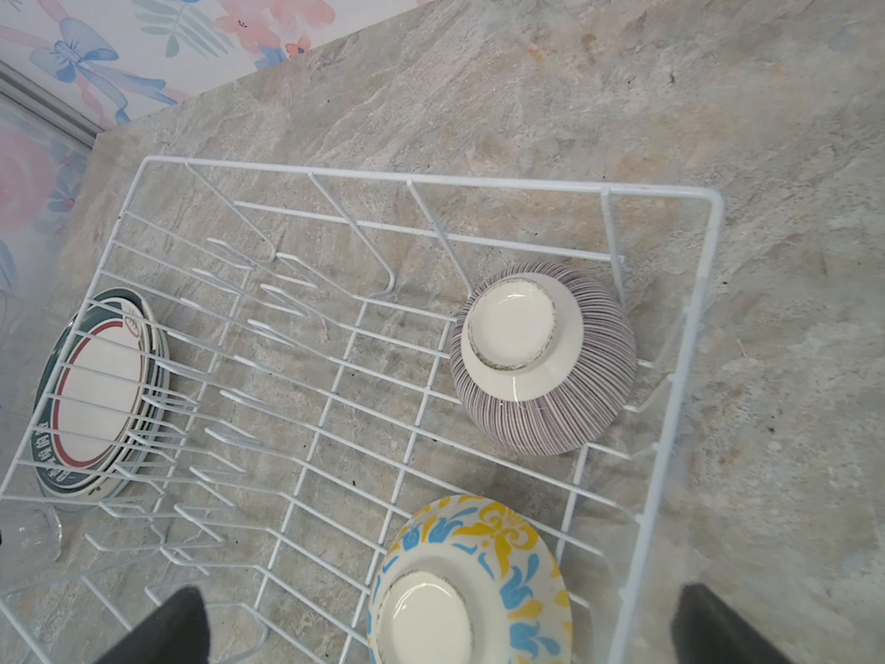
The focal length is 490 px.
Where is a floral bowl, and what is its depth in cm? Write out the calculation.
Position in the image: (472, 606)
Edge pixels: (367, 624), (571, 624)
Apparent span = 571 - 367 = 204 px
Physical span: about 10.5 cm
Distance = focal length * physical span / apparent span = 490 * 10.5 / 204 = 25.2 cm
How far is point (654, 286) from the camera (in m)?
0.32
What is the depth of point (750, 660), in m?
0.07
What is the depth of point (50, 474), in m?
0.49
